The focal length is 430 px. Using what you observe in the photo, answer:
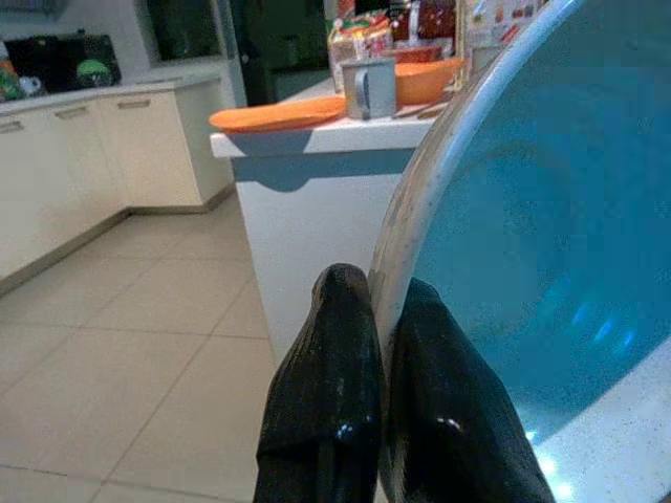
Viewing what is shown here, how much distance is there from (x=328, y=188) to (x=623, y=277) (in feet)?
1.708

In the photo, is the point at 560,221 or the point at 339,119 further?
the point at 339,119

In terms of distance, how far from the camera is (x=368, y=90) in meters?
0.597

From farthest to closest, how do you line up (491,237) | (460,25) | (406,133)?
(460,25) → (406,133) → (491,237)

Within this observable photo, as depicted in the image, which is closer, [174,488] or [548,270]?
[548,270]

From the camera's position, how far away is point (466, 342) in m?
0.069

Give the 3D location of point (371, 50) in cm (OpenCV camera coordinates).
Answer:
(7.6, -42.6, 91.7)

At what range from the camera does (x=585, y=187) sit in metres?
0.133

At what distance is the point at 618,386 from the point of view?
147mm

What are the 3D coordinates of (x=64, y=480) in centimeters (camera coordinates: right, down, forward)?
(-62.0, 52.8, 98.3)

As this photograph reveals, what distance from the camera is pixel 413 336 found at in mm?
67

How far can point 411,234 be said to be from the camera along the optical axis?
0.068 meters

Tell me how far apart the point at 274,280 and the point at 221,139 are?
9.89 inches

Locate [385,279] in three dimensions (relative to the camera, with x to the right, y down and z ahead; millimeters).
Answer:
(8, 5, 71)

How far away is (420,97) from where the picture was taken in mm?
682

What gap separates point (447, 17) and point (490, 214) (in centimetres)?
88.0

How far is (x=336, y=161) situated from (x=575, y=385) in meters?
0.509

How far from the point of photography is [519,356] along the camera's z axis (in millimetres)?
148

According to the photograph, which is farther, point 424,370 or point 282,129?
point 282,129

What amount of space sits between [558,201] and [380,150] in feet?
1.571

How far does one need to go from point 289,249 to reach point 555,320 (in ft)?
1.897

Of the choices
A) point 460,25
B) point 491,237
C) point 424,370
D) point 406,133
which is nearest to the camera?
point 424,370

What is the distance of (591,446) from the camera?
0.465ft
